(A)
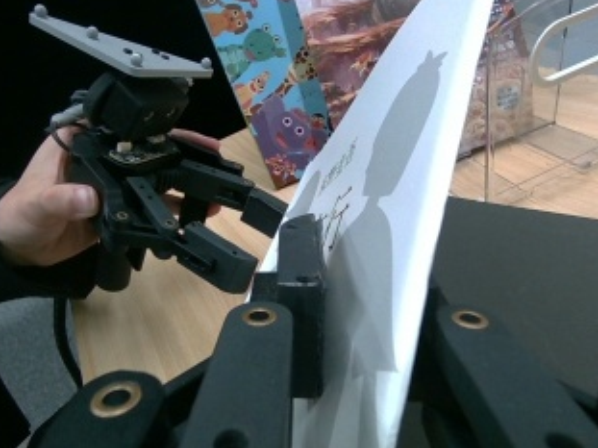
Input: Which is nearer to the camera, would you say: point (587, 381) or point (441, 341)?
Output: point (441, 341)
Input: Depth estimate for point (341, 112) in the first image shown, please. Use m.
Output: roughly 0.387 m
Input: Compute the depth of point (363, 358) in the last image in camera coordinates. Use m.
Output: roughly 0.076 m
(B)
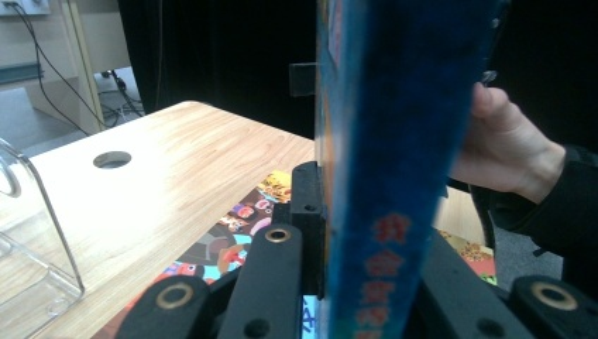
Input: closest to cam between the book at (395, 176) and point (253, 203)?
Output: the book at (395, 176)
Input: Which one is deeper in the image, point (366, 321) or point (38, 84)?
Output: point (38, 84)
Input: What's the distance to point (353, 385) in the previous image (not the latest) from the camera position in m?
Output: roughly 0.076 m
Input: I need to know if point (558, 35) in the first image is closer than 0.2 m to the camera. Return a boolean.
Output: false
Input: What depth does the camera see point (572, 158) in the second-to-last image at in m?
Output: roughly 0.361 m
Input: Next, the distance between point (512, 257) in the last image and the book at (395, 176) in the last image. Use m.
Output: roughly 1.632 m
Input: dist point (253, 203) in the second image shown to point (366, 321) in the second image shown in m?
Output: roughly 0.271 m
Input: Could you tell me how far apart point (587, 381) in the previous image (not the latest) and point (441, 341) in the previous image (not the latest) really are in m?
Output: roughly 0.143 m
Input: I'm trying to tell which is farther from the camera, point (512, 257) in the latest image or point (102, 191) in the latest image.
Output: point (512, 257) in the latest image
